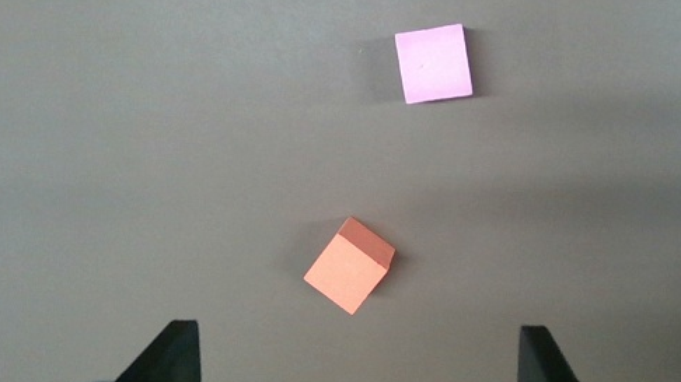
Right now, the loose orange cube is 14.1 inches from the gripper tips.
